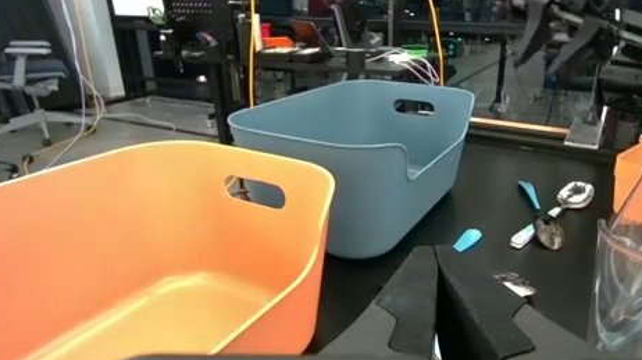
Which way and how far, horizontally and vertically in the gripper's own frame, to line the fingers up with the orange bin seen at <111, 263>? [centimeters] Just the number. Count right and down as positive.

[-22.0, 11.4]

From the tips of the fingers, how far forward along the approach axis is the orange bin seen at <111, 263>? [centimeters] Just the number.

19.9

